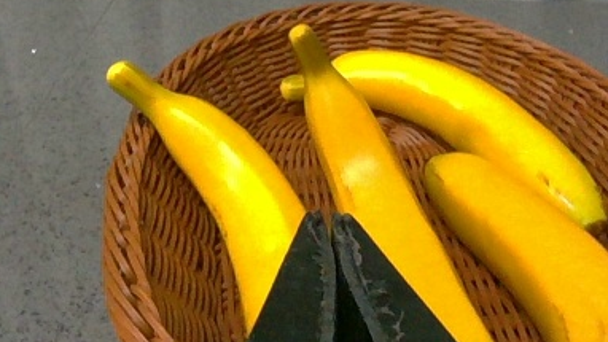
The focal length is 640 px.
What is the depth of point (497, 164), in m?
0.31
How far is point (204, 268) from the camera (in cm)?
28.4
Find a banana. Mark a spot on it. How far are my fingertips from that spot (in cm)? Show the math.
Where the fingertips would meet: at (304, 228), depth ≈ 10.0 cm
Banana: at (420, 89), depth ≈ 37.1 cm
Ahead = object depth - fingertip depth = 37.1 - 10.0 = 27.1 cm
Right of the fingertips ≈ 8.9 cm
Down from the fingertips ≈ -2.0 cm
Straight-line distance = √(ahead² + right² + down²) = √(27.1² + 8.9² + (-2.0)²) = 28.6 cm
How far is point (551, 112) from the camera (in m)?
0.36
